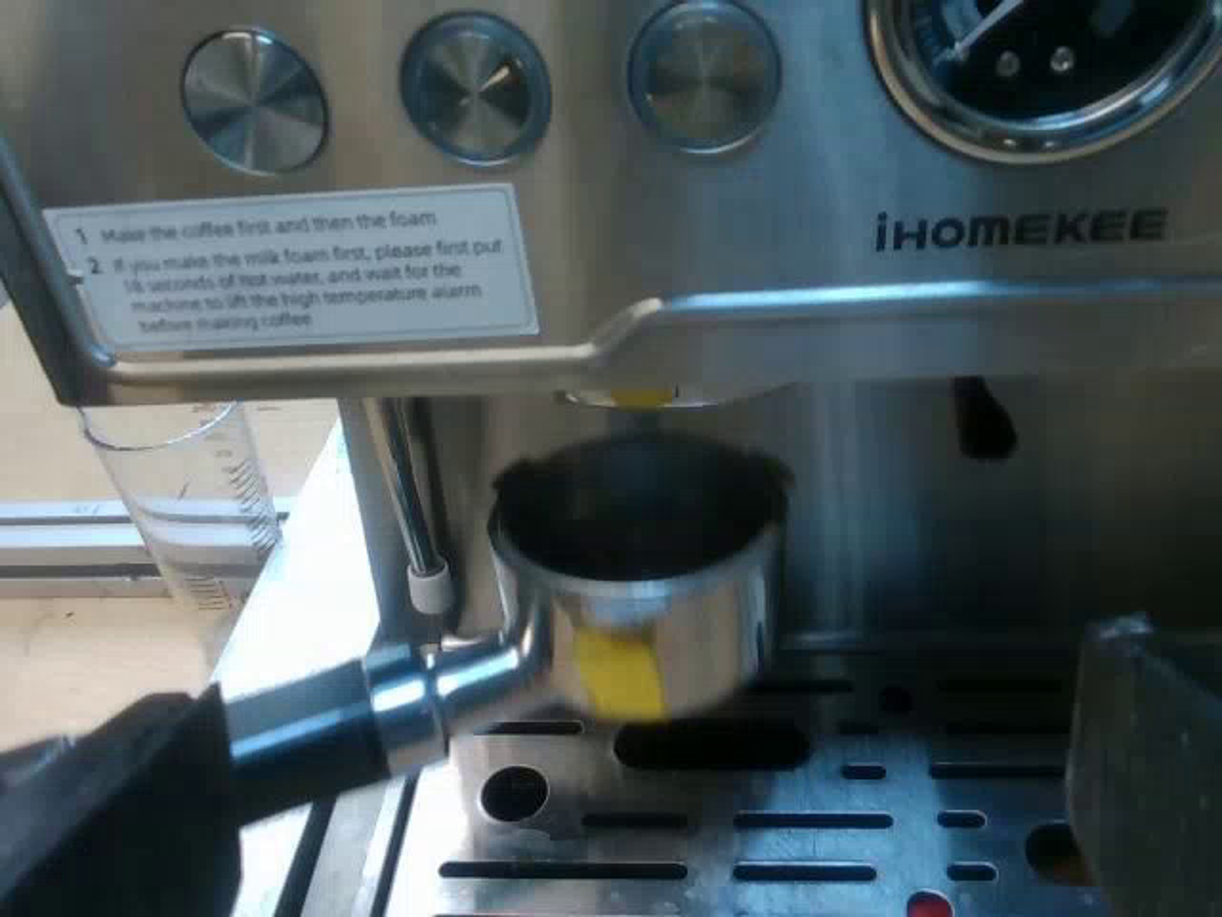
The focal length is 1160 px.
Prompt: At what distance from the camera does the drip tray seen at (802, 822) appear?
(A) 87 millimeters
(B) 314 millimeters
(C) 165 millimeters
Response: (B) 314 millimeters

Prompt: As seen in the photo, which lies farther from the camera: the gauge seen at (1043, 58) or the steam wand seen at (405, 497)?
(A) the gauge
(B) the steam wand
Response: (B) the steam wand

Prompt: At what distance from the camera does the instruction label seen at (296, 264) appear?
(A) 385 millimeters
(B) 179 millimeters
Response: (B) 179 millimeters

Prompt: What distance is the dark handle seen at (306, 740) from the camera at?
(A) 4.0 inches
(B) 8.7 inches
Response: (B) 8.7 inches

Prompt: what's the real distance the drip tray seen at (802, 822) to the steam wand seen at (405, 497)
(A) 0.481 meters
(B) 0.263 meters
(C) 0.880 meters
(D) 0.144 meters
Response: (D) 0.144 meters

